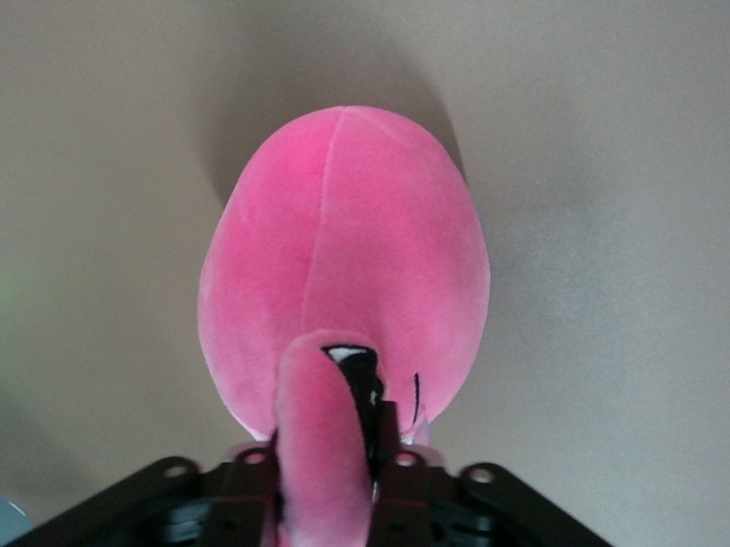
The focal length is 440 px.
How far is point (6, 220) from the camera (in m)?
0.335
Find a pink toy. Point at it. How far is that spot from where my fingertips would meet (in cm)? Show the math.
Where the fingertips would meet: pixel (340, 445), depth ≈ 16.4 cm
Pink toy: pixel (348, 250), depth ≈ 14.9 cm
Ahead = object depth − fingertip depth = 14.9 − 16.4 = -1.5 cm
Right of the fingertips ≈ 0.4 cm
Down from the fingertips ≈ -7.2 cm
Total distance = √(ahead² + right² + down²) = √((-1.5)² + 0.4² + (-7.2)²) = 7.4 cm
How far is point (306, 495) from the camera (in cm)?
11.1
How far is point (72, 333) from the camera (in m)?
0.395
